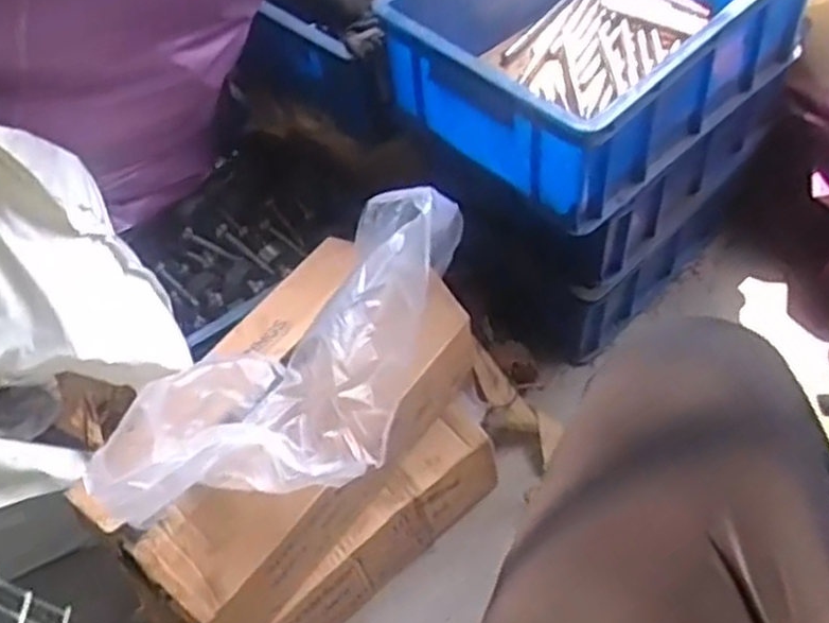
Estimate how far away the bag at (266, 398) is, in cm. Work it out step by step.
Opposite edges: (105, 510), (462, 215)
Actual size ≈ 38.3 cm
Size in pixels = sqrt((462 - 105)^2 + (510 - 215)^2) = 463 px
Focal length ≈ 830 px
Depth = focal length * actual size / size in pixels = 830 * 38.3 / 463 = 68.7 cm
